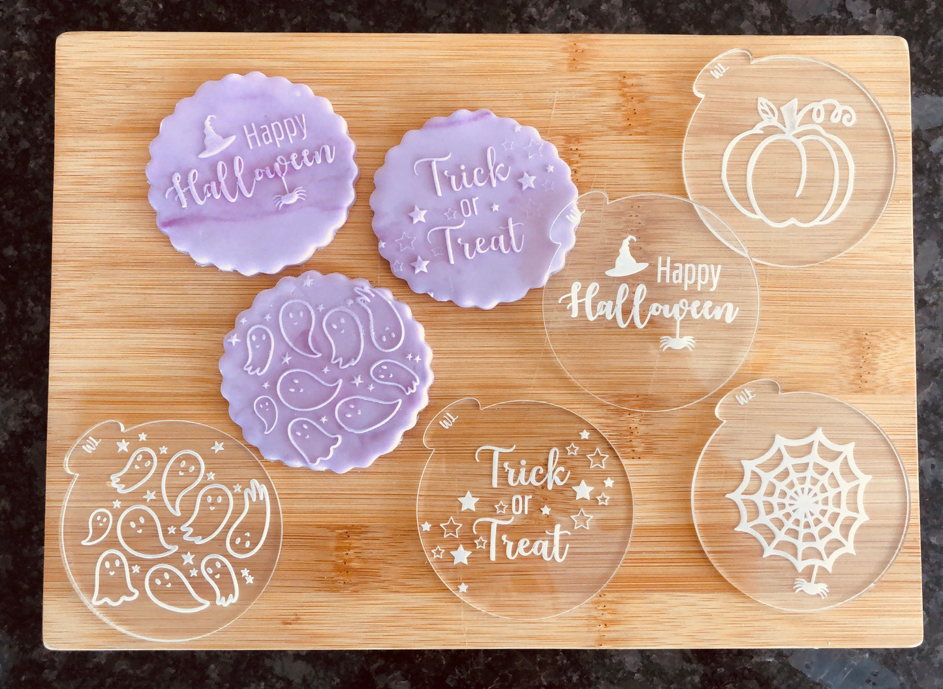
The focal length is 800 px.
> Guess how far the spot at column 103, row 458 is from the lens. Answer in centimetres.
25.8 cm
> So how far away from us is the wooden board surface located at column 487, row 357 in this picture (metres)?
0.259 m
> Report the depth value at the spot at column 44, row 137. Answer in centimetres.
30.3 cm
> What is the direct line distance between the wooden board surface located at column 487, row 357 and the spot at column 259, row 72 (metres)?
0.119 m
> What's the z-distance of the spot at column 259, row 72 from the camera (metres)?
0.260 m
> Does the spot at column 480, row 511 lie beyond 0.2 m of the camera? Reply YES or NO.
YES
